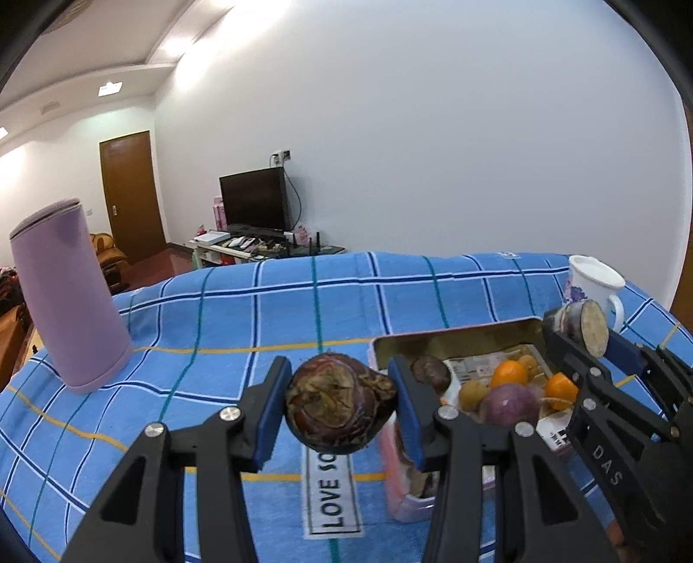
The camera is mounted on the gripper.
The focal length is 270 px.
Question: Can you see a purple round fruit? Return a boolean.
Answer: true

Question: Distance of the pink tin box from the lens in meters?
Answer: 0.24 meters

Question: depth from camera for the spot at (350, 230)
Report lengths in meters.
Answer: 1.58 meters

Question: Say the depth of the spot at (367, 228). Report lengths in meters.
Answer: 1.50 meters

Question: Distance from camera: which is greater, the spot at (146, 131) or the dark wrinkled passion fruit at (340, 403)?
Answer: the spot at (146, 131)

